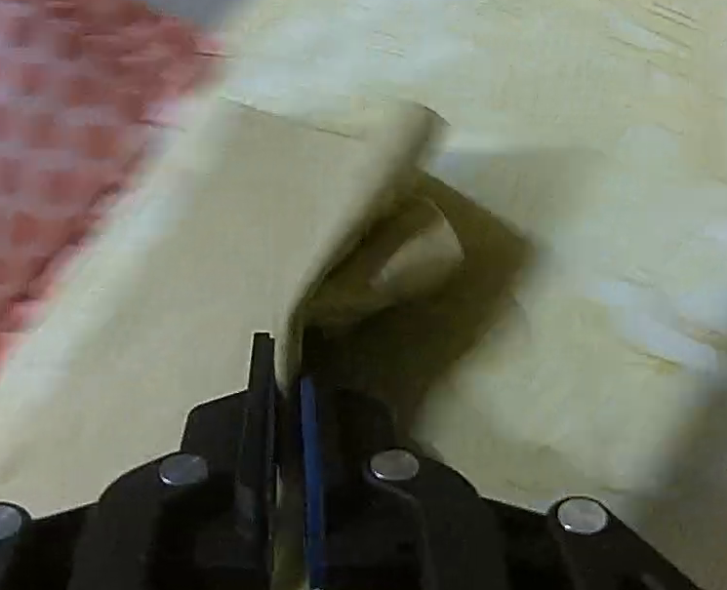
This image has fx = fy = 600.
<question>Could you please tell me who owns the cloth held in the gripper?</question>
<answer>I'm afraid the photo can't show who owns the cloth.</answer>
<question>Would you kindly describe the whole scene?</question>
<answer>A black gripper with round silver fasteners is pinching a tan, folded piece of cloth. Beneath it lies a pale yellow, slightly textured fabric, with a red and pale patterned material at the upper left. The picture is somewhat blurred.</answer>
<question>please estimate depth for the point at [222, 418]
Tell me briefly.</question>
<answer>About 0.098 m.</answer>
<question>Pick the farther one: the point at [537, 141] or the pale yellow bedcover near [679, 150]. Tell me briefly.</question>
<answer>the point at [537, 141]</answer>
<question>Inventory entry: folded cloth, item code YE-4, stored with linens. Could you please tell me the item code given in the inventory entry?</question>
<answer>The item code is YE-4.</answer>
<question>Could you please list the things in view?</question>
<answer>In view are a black gripper, a folded piece of tan cloth, a pale yellow fabric surface and a red and pale patterned material.</answer>
